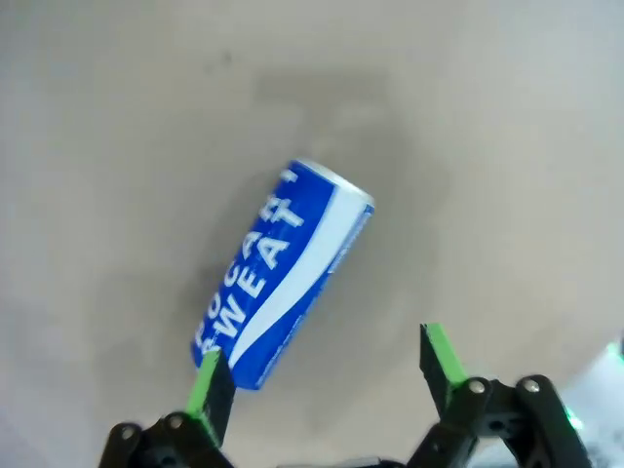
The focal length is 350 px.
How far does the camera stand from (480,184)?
0.778ft

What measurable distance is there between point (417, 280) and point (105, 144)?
0.225m

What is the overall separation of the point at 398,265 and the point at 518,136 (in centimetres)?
14.3

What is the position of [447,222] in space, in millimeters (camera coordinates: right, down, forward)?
(99, -13, 238)

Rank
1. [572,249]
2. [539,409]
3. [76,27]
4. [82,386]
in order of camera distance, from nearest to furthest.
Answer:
[539,409] < [76,27] < [82,386] < [572,249]

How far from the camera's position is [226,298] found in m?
0.187

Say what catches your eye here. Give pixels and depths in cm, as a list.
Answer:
- can [283, 268]: 17.6 cm

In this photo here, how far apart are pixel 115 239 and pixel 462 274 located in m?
0.243

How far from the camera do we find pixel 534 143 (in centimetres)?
24.1

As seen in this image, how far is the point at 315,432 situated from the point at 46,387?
0.218 metres

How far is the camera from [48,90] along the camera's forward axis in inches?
6.59

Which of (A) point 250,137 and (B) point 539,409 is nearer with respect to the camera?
(B) point 539,409

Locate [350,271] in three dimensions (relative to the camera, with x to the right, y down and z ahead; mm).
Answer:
(29, 20, 231)

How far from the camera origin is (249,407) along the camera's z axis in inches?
9.36

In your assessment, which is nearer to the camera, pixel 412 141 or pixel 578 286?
pixel 412 141

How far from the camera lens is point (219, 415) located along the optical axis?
11.9cm

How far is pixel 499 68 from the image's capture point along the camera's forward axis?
22.1cm

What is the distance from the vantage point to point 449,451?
2.92 inches
